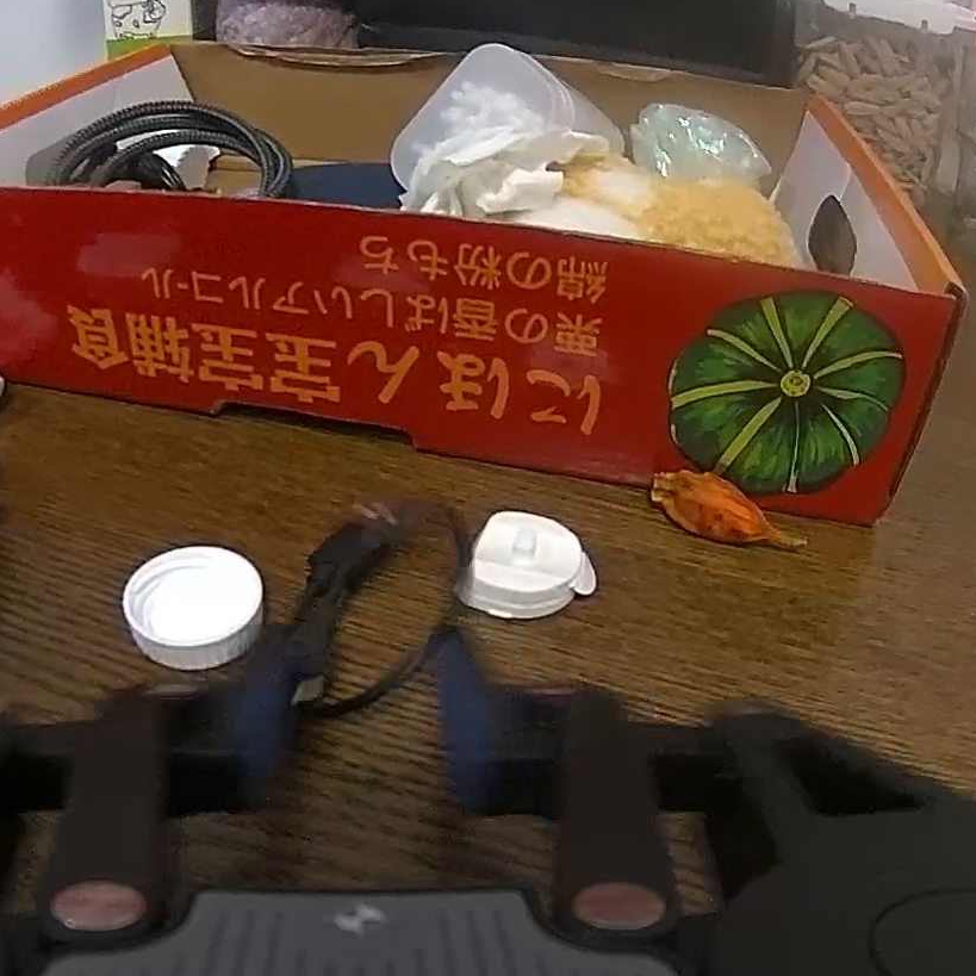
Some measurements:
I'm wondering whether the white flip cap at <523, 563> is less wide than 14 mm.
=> No.
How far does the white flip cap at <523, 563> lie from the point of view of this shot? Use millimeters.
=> 194
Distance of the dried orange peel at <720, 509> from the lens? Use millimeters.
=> 207
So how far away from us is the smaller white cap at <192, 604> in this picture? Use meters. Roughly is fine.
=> 0.19
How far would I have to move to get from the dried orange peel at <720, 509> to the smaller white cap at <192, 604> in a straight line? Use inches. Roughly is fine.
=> 5
